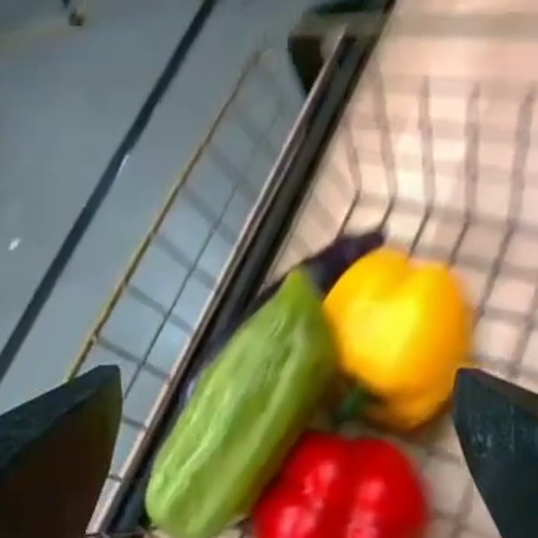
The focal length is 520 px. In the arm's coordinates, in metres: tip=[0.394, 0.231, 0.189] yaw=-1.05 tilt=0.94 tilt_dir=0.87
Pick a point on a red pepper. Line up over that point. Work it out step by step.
Red pepper: at (346, 501)
Where the gripper would land: (408, 488)
Gap right in the picture ≈ -0.024 m
Gap up in the picture ≈ -0.005 m
Picture right, in the arm's axes = (cos(yaw), sin(yaw)) = (cos(-1.05), sin(-1.05)) = (0.498, -0.867)
Picture up, in the arm's axes = (-sin(yaw), cos(yaw)) = (0.867, 0.498)
Move = gap right · picture right + gap up · picture up = -0.024 · (0.498, -0.867) + (-0.005) · (0.867, 0.498) = (-0.016, 0.018) m
Target = tip + move = (0.394, 0.231) + (-0.016, 0.018) = (0.378, 0.249) m
Length of the move = √((-0.016)² + 0.018²) = 0.024 m
Lined up to begin with (within 0.02 m)? 0.024 ≥ 0.02, so no
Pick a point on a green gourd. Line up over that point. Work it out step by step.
Green gourd: at (241, 403)
Where the gripper would land: (408, 488)
Gap right in the picture ≈ -0.055 m
Gap up in the picture ≈ 0.031 m
Picture right, in the arm's axes = (cos(yaw), sin(yaw)) = (cos(-1.05), sin(-1.05)) = (0.498, -0.867)
Picture up, in the arm's axes = (-sin(yaw), cos(yaw)) = (0.867, 0.498)
Move = gap right · picture right + gap up · picture up = -0.055 · (0.498, -0.867) + 0.031 · (0.867, 0.498) = (-0.001, 0.063) m
Target = tip + move = (0.394, 0.231) + (-0.001, 0.063) = (0.393, 0.294) m
Length of the move = √((-0.001)² + 0.063²) = 0.063 m
Lined up to begin with (within 0.02 m)? 0.063 ≥ 0.02, so no
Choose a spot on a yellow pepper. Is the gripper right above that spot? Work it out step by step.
Yellow pepper: at (395, 330)
Where the gripper would land: (408, 488)
Gap right in the picture ≈ 0.005 m (measured in the arm's xy plane; from this camera angle, the point appears left of the landing spot)
Gap up in the picture ≈ 0.070 m
Picture right, in the arm's axes = (cos(yaw), sin(yaw)) = (cos(-1.05), sin(-1.05)) = (0.498, -0.867)
Picture up, in the arm's axes = (-sin(yaw), cos(yaw)) = (0.867, 0.498)
Move = gap right · picture right + gap up · picture up = 0.005 · (0.498, -0.867) + 0.070 · (0.867, 0.498) = (0.063, 0.031) m
Target = tip + move = (0.394, 0.231) + (0.063, 0.031) = (0.457, 0.262) m
Length of the move = √(0.063² + 0.031²) = 0.070 m
Lined up (within 0.02 m)? 0.070 ≥ 0.02, so no
